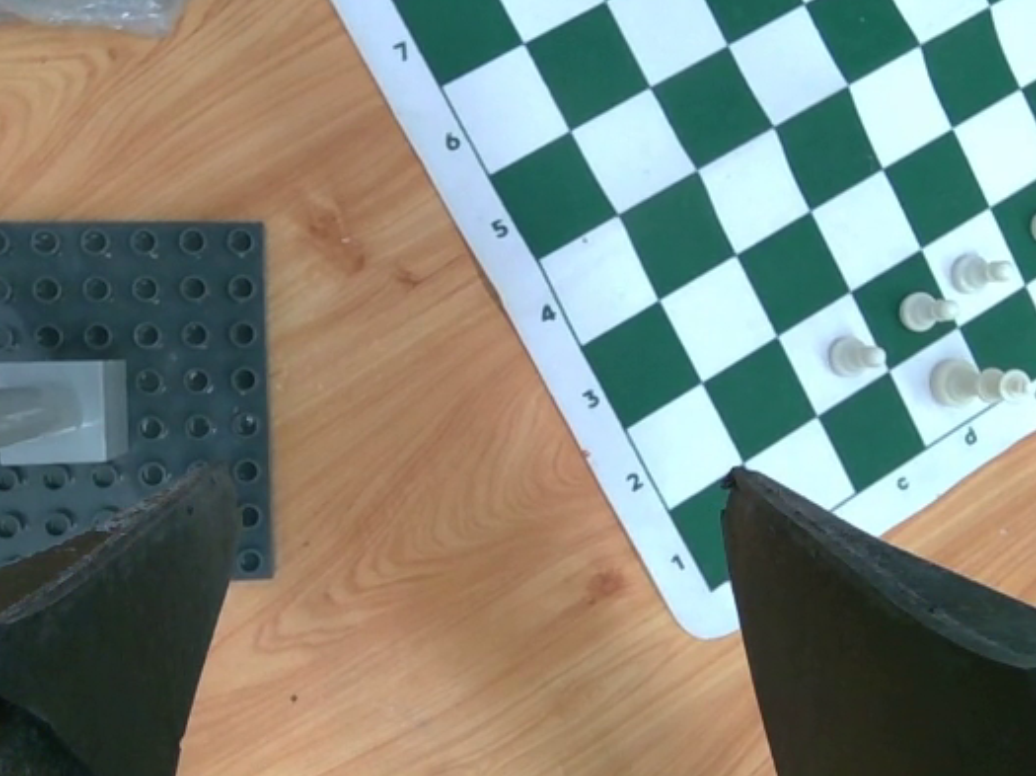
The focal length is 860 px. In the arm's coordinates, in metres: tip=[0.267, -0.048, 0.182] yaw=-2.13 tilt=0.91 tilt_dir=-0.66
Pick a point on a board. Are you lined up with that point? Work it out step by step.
Board: at (746, 105)
Spot straight below the gripper: (420, 435)
Gap right in the image ≈ 0.128 m
Gap up in the image ≈ 0.132 m
Image right, in the arm's axes = (cos(yaw), sin(yaw)) = (cos(-2.13), sin(-2.13)) = (-0.531, -0.848)
Image up, in the arm's axes = (-sin(yaw), cos(yaw)) = (0.848, -0.531)
Move = gap right × image right + gap up × image up = 0.128 × (-0.531, -0.848) + 0.132 × (0.848, -0.531) = (0.044, -0.179) m
New position = tip + move = (0.267, -0.048) + (0.044, -0.179) = (0.311, -0.227) m
Length of the move = √(0.044² + (-0.179)²) = 0.184 m
Lined up (within 0.02 m)? 0.184 ≥ 0.02, so no
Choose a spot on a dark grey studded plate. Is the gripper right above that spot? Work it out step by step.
Dark grey studded plate: at (137, 293)
Spot straight below the gripper: (420, 435)
Gap right in the image ≈ -0.100 m
Gap up in the image ≈ 0.050 m
Image right, in the arm's axes = (cos(yaw), sin(yaw)) = (cos(-2.13), sin(-2.13)) = (-0.531, -0.848)
Image up, in the arm's axes = (-sin(yaw), cos(yaw)) = (0.848, -0.531)
Move = gap right × image right + gap up × image up = -0.100 × (-0.531, -0.848) + 0.050 × (0.848, -0.531) = (0.096, 0.058) m
New position = tip + move = (0.267, -0.048) + (0.096, 0.058) = (0.363, 0.010) m
Length of the move = √(0.096² + 0.058²) = 0.112 m
Lined up (within 0.02 m)? 0.112 ≥ 0.02, so no
